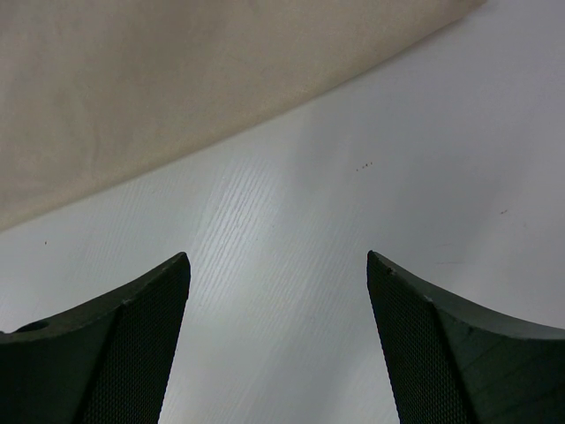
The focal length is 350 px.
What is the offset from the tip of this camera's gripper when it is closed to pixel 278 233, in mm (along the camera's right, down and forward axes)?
(0, -3, 150)

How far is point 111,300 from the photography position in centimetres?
9.5

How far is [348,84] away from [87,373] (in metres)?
0.268

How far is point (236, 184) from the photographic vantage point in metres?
0.309

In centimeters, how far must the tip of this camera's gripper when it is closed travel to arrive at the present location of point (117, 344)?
7.5

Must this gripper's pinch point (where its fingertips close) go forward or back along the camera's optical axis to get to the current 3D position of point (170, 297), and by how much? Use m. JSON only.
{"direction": "back", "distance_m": 0.022}

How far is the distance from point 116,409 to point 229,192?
0.773 feet

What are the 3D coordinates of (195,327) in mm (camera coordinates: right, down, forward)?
(-80, 107, 321)

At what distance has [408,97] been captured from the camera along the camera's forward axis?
0.882ft

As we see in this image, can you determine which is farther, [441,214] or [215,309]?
[215,309]

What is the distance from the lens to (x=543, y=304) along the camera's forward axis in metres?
0.245

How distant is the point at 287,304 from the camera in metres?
0.297

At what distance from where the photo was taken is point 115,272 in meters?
0.345

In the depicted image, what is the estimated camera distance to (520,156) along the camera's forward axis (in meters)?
0.248

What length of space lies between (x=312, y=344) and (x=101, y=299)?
22.7cm

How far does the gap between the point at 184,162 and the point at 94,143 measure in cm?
10.6

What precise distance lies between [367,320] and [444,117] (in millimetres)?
169

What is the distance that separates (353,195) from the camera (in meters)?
0.281

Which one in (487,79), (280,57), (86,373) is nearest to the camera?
(86,373)

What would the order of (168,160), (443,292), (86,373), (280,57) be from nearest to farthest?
1. (86,373)
2. (443,292)
3. (280,57)
4. (168,160)

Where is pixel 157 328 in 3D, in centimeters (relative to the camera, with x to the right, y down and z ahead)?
(-4.1, 3.8, 11.3)

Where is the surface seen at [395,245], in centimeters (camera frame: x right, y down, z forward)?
(9.0, 2.5, 27.3)

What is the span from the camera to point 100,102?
0.348 meters

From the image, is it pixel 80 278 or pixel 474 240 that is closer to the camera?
pixel 474 240

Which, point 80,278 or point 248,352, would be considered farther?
point 80,278

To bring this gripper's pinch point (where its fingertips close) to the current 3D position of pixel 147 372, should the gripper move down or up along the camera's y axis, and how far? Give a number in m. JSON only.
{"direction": "down", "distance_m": 0.028}

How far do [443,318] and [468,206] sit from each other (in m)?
0.205
